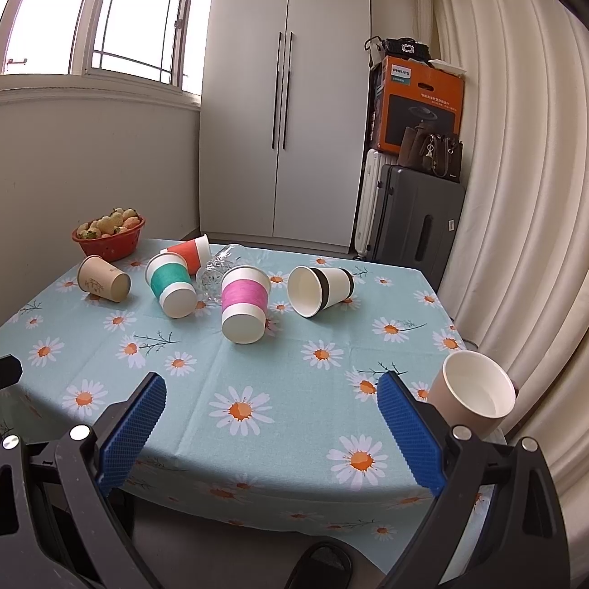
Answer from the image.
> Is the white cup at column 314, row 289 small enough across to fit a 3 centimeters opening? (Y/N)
N.
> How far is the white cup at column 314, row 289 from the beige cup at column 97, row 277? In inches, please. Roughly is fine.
About 14 inches.
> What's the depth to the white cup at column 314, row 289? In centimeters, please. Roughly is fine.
I'd say 40 centimeters.
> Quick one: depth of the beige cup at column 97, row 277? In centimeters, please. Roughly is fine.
Close to 40 centimeters.
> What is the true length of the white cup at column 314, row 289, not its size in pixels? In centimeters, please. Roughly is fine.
I'd say 11 centimeters.
